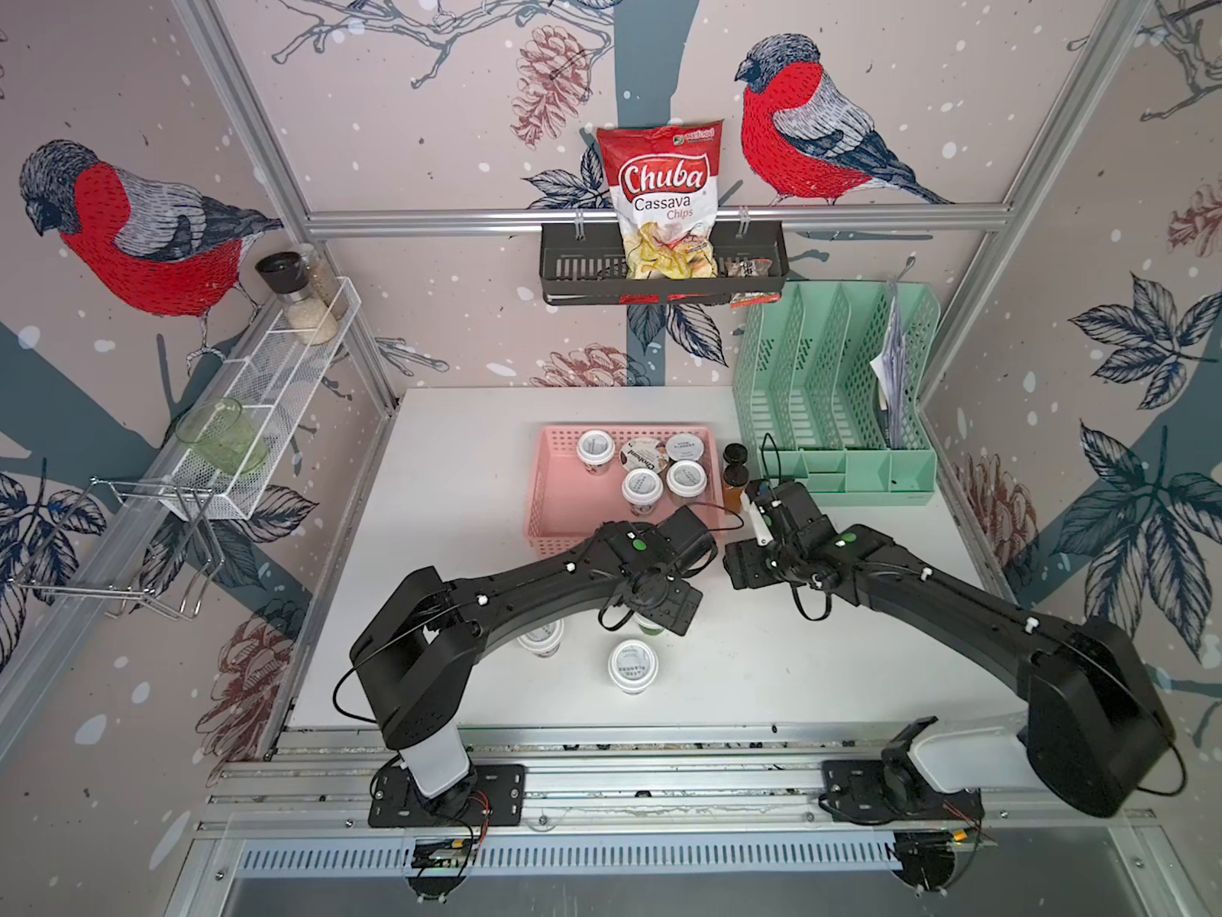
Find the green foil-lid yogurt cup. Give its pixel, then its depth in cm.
(681, 447), 106.3 cm
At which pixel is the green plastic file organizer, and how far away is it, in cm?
(826, 379), 112.1 cm
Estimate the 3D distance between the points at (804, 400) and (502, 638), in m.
0.93
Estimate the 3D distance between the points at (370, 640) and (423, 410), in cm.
82.5
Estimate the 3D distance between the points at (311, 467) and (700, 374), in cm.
80.4
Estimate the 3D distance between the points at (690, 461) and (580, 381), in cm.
36.8
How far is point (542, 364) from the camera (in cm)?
123.4
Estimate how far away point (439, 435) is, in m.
1.17
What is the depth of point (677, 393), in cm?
124.7
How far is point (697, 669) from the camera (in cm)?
86.1
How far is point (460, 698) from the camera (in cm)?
46.8
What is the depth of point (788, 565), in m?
0.70
